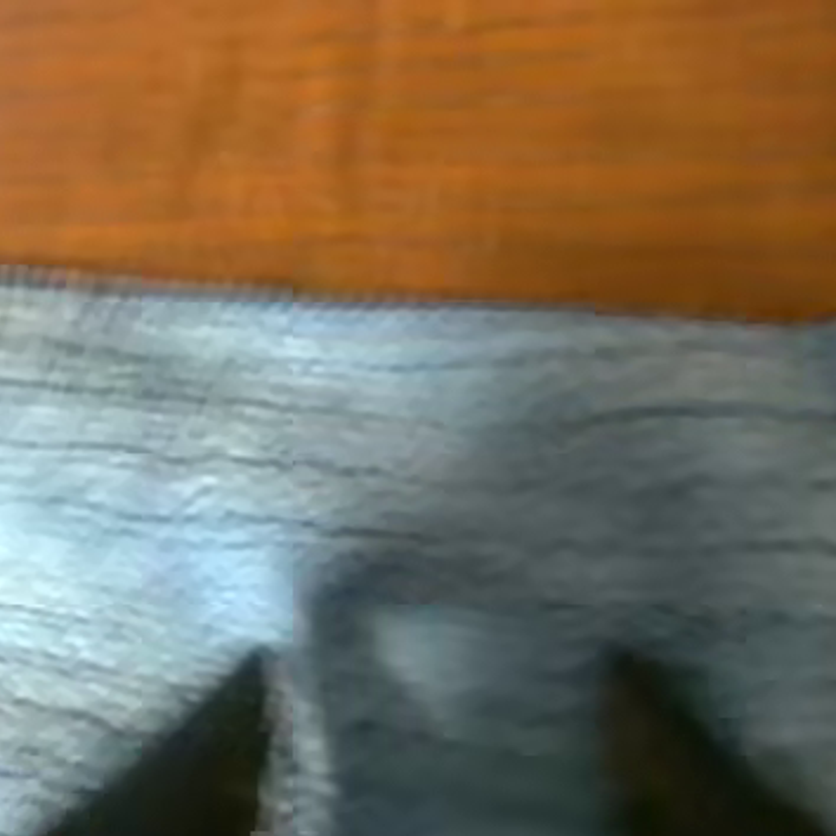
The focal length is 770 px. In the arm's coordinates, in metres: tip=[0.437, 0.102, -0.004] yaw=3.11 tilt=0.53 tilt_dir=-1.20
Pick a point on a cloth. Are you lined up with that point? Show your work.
Cloth: pixel (53, 487)
Where the gripper would land: (444, 691)
Gap right in the image ≈ -0.060 m
Gap up in the image ≈ 0.025 m
Image right, in the arm's axes = (cos(yaw), sin(yaw)) = (cos(3.11), sin(3.11)) = (-1.000, 0.032)
Image up, in the arm's axes = (-sin(yaw), cos(yaw)) = (-0.032, -1.000)
Move = gap right × image right + gap up × image up = -0.060 × (-1.000, 0.032) + 0.025 × (-0.032, -1.000) = (0.059, -0.027) m
Target = tip + move = (0.437, 0.102) + (0.059, -0.027) = (0.496, 0.075) m
Distance to move = √(0.059² + (-0.027)²) = 0.065 m
Lined up (within 0.02 m)? 0.065 ≥ 0.02, so no
